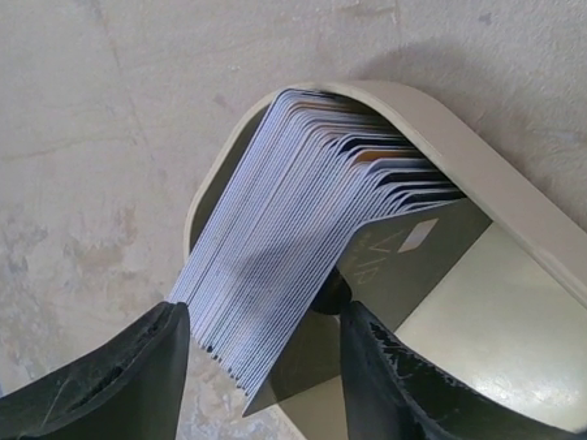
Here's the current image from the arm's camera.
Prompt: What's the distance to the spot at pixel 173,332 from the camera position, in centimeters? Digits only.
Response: 12.3

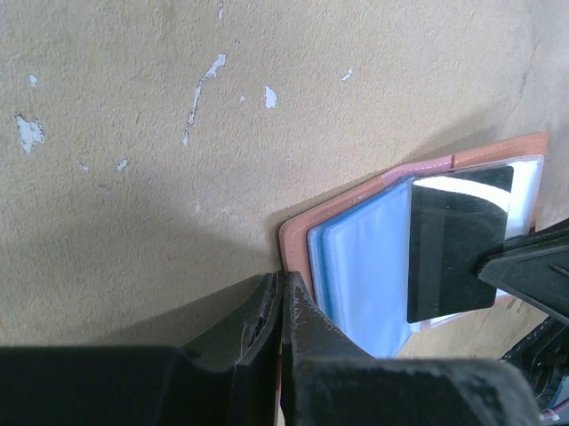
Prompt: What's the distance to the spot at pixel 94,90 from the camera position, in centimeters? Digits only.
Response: 10.2

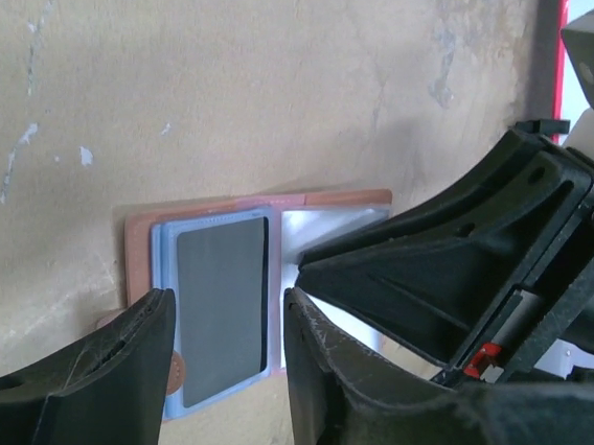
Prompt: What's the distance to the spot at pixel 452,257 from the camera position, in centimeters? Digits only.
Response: 19.9

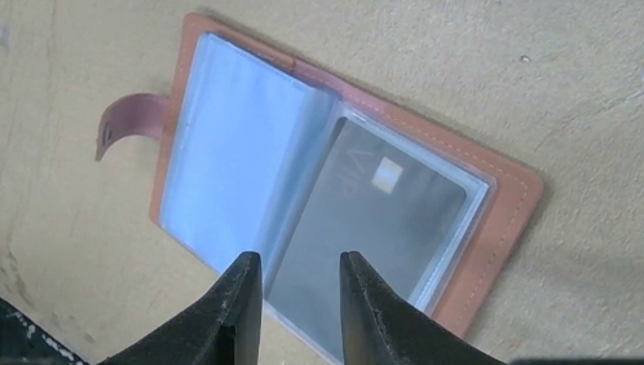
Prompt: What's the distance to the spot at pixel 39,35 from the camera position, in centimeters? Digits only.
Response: 30.8

